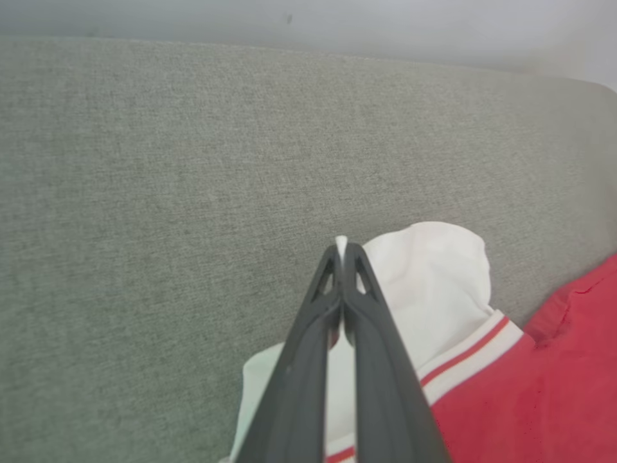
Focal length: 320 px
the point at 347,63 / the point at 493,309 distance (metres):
0.181
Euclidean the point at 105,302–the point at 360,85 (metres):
0.177
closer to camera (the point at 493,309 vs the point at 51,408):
point at 51,408
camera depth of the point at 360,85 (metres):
0.197
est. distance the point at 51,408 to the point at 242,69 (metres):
0.164
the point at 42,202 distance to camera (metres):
0.118
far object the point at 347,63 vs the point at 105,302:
point at 347,63
